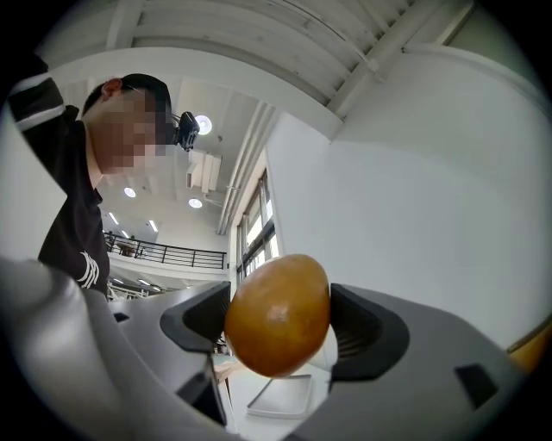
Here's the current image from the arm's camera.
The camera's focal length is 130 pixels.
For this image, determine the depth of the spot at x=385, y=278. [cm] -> about 51.8 cm
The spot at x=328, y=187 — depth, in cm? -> about 99.2 cm
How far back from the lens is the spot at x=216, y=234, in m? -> about 5.597 m
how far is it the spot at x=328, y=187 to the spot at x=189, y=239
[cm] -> about 586.5 cm
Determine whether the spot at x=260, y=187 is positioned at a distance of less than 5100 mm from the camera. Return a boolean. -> true
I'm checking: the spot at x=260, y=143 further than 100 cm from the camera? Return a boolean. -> true
